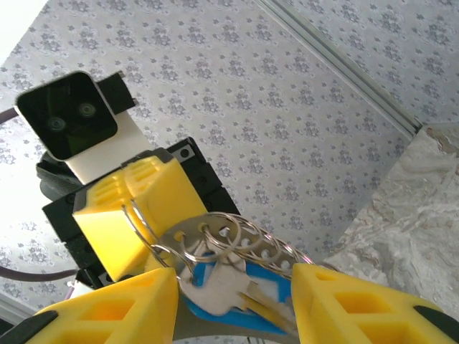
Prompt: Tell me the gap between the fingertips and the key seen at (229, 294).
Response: 0.6 centimeters.

